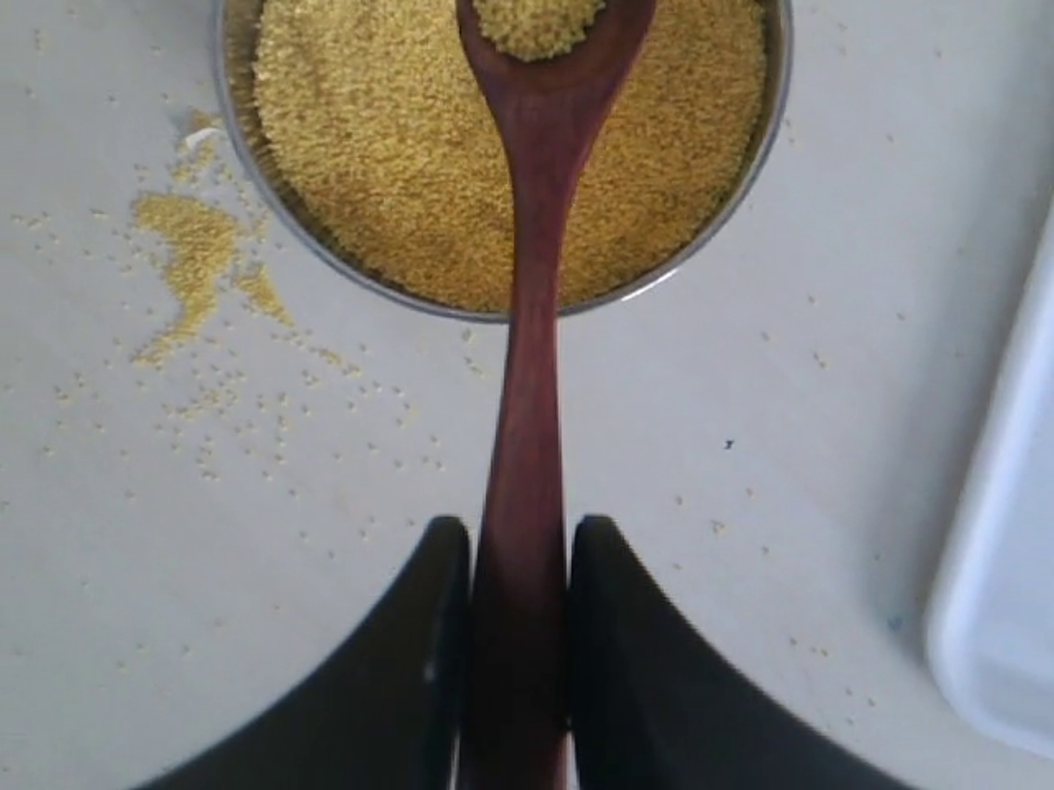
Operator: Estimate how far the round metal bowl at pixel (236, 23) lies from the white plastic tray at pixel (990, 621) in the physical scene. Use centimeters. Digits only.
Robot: 28
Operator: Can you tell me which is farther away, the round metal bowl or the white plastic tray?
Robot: white plastic tray
